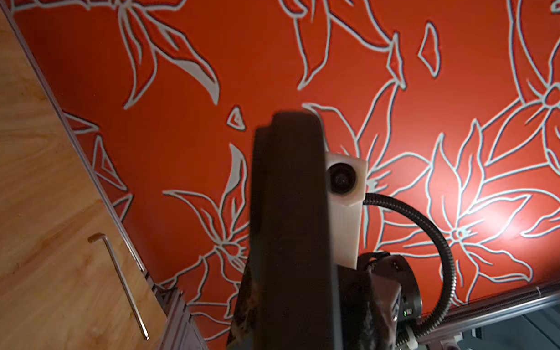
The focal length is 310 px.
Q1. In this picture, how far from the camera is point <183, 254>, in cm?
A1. 66.0 cm, roughly.

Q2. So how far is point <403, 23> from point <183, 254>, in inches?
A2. About 23.6 in apart.

